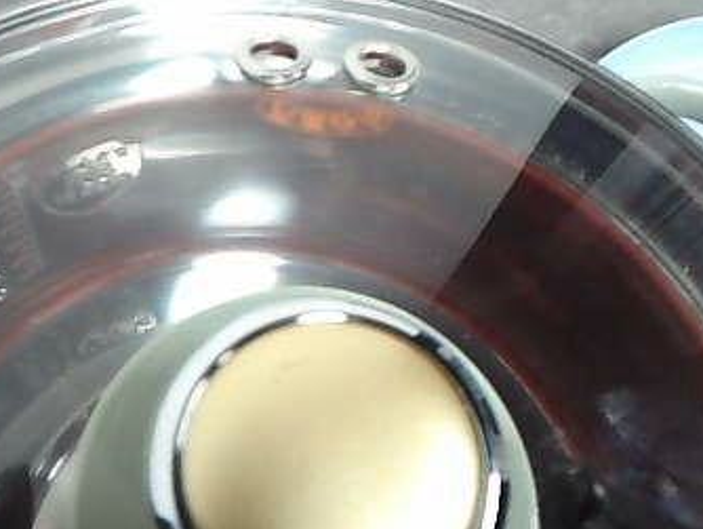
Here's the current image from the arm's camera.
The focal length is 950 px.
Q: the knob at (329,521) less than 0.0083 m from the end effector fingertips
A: Nope.
